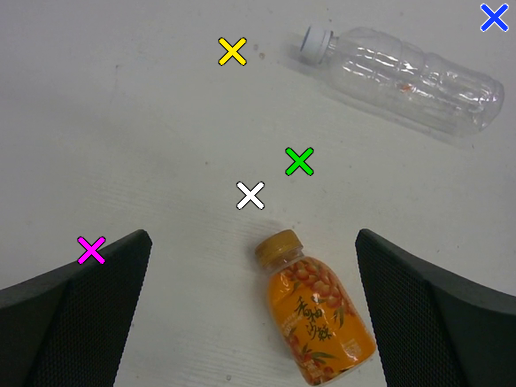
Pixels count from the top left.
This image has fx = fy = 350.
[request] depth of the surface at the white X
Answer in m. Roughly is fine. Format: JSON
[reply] {"result_m": 0.33}
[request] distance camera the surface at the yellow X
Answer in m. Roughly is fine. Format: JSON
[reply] {"result_m": 0.35}
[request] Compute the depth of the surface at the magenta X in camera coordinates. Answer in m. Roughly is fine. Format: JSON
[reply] {"result_m": 0.29}
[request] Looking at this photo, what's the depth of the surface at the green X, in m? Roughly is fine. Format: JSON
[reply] {"result_m": 0.34}
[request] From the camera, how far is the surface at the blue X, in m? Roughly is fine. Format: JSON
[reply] {"result_m": 0.45}
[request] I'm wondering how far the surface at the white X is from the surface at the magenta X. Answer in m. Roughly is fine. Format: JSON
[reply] {"result_m": 0.14}
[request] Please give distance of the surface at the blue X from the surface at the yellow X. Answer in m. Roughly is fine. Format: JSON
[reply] {"result_m": 0.36}
